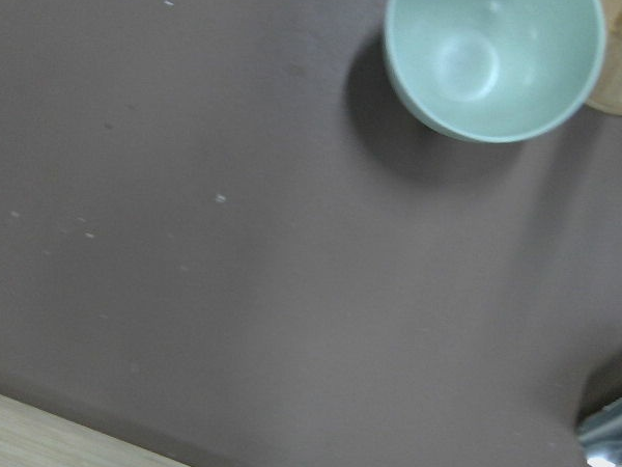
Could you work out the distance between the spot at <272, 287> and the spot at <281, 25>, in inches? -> ~7.0 inches
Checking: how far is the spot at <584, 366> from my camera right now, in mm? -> ~342 millimetres
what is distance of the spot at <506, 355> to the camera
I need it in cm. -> ~33.8 centimetres
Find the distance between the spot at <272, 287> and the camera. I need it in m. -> ~0.326 metres
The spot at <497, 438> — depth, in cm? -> ~33.7 centimetres
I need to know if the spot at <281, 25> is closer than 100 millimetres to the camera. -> no
